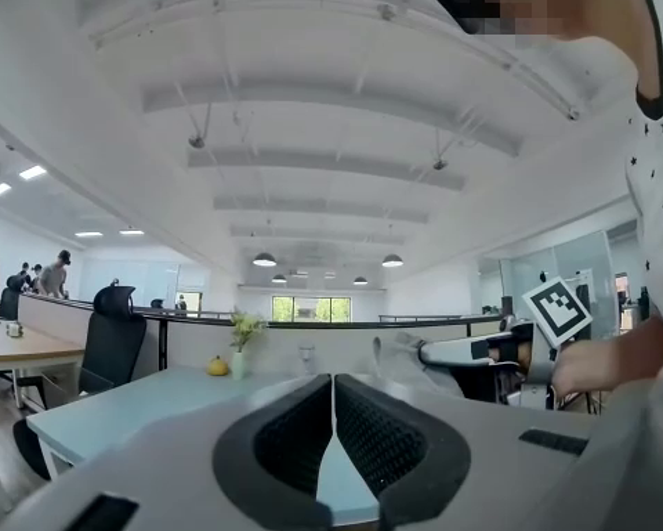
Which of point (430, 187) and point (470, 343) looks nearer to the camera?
point (470, 343)

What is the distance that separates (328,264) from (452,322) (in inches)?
200.52

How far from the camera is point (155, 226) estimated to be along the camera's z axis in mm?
2604

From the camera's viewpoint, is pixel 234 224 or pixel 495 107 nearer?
pixel 495 107

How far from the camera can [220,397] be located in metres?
0.60

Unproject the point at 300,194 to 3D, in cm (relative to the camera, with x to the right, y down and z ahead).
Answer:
(-71.7, -165.7, 468.1)

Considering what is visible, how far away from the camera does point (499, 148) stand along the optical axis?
100.04 inches

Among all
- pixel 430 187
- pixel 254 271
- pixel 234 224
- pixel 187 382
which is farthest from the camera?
pixel 254 271

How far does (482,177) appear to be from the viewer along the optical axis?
11.807 feet

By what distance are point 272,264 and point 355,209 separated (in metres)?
2.42

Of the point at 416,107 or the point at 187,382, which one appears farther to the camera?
the point at 416,107

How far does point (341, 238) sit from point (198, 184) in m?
3.94

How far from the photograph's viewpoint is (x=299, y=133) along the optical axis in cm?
303.2

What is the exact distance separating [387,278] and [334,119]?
4.98 m

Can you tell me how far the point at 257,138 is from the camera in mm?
3076

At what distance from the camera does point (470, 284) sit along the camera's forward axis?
162.27 inches

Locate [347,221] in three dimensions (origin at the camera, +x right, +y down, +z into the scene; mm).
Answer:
(427, -1174, 5535)

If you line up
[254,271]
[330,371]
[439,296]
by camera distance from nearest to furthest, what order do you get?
1. [330,371]
2. [439,296]
3. [254,271]

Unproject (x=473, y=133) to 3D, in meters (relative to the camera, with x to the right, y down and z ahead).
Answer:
(2.089, -1.968, 2.461)

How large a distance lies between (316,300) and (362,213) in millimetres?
2652

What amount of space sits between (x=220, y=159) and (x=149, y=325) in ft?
11.44

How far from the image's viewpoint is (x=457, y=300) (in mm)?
4285

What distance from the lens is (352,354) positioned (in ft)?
3.40
